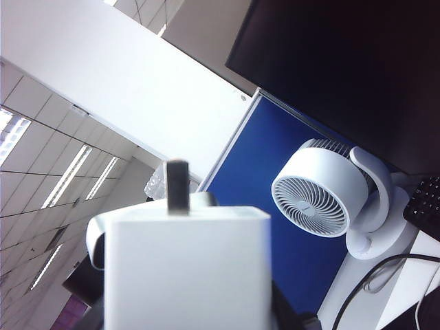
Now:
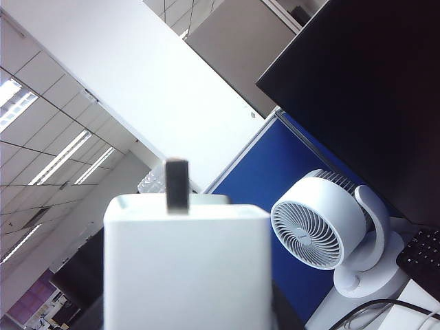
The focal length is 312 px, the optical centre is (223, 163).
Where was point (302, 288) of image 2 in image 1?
[317, 259]
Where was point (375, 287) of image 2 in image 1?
[387, 244]
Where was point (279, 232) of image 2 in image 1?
[283, 208]
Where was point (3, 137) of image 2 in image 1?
[5, 167]
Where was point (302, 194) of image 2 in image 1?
[299, 167]
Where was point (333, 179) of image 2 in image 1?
[327, 146]
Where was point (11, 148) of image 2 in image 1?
[16, 176]
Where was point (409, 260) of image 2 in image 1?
[415, 212]
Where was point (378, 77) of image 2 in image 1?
[339, 33]
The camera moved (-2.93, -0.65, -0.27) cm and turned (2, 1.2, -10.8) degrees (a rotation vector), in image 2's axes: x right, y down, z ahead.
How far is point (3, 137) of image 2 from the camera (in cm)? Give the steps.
Match in image 1: (5, 167)
Lens distortion: small
Without the rotation = (5, 167) rotated by (-2, -1.2, 10.8) degrees = (-2, 136)
Parallax in x = -2 - 3 = -5 px, too small to triangulate
Depth by eye ≈ 216.6 cm
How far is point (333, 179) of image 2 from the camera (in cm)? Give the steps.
Match in image 1: (327, 146)
Lens distortion: small
Without the rotation = (327, 146) rotated by (-2, -1.2, 10.8) degrees = (320, 176)
Parallax in x = 320 - 333 = -13 px
Pixels from centre = 320 - 223 = 97 px
Depth = (focal length × move right - pixels from centre × move ahead) / parallax = (312 × (-2.93) - 97 × (-0.27)) / (-13) = (-914.16 - (-26.19)) / (-13) = -887.97 / (-13) = 68.3 cm
